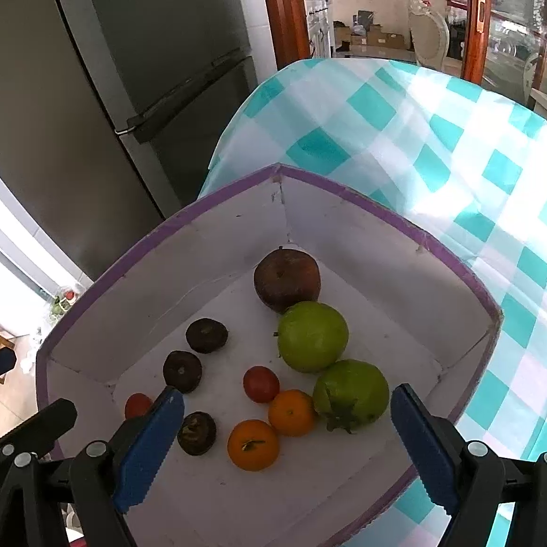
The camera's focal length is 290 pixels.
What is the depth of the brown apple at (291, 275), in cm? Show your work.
Physical size ~ 6.3 cm
Edge pixels: (255, 289), (318, 266)
Size in the image = sqrt((318 - 255)**2 + (289 - 266)**2) = 67 px
Distance from the camera = focal length * physical size / size in the image = 290 * 6.3 / 67 = 27.3 cm
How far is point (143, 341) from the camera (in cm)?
29.5
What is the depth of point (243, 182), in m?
0.254
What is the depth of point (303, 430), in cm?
22.8
